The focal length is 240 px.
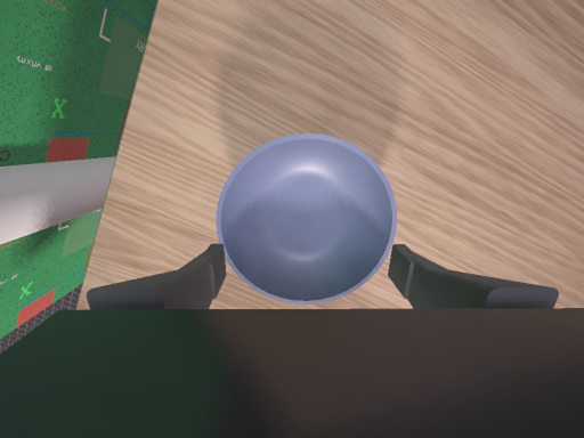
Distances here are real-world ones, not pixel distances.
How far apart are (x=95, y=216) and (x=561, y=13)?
2.158 ft

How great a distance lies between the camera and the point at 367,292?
0.676ft

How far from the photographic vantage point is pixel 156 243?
0.192m

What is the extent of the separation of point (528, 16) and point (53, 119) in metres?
0.480

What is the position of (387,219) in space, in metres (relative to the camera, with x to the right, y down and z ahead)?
(0.062, 0.000, 0.156)

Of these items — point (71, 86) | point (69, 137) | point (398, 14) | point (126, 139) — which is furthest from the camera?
point (69, 137)

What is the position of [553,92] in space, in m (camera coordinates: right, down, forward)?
(0.174, -0.084, 0.158)

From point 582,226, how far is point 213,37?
304 mm

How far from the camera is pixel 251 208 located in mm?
173

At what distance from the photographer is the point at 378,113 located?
0.532 ft

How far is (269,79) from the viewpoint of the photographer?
15.6 cm

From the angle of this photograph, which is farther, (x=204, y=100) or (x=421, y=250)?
(x=421, y=250)

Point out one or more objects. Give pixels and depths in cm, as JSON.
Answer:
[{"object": "bowl", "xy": [306, 218], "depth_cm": 18.1}]

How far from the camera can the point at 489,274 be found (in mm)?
201

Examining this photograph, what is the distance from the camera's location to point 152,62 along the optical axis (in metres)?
0.153

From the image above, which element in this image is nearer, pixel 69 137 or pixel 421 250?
pixel 421 250

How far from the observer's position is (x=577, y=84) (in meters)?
0.157

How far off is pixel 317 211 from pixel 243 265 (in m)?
0.067
